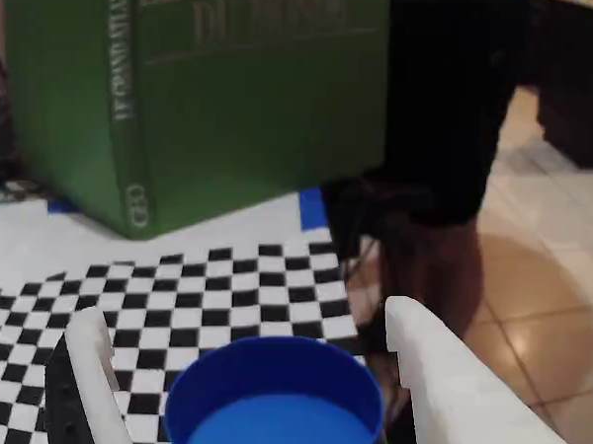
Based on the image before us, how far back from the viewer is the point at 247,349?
27.5 centimetres

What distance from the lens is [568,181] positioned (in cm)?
254.3

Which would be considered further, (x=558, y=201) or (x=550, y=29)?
(x=550, y=29)

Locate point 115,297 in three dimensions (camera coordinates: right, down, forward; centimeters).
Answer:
(-13.6, 5.6, 37.7)

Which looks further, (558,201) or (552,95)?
(552,95)

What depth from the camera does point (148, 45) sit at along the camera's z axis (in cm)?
38.0

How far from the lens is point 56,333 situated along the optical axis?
1.112 feet

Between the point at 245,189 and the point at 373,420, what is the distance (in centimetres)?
28.6

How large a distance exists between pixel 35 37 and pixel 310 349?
0.410 m

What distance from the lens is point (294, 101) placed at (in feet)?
1.577

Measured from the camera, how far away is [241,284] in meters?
0.392

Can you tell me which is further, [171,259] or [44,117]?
[44,117]

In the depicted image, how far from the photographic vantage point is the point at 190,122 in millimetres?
430

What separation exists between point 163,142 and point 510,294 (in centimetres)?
152.9

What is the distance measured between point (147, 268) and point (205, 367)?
0.555ft

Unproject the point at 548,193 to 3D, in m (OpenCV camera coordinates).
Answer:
(1.214, -0.137, 2.397)

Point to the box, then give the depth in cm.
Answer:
(276, 421), 27.2 cm

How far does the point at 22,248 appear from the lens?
0.443 m
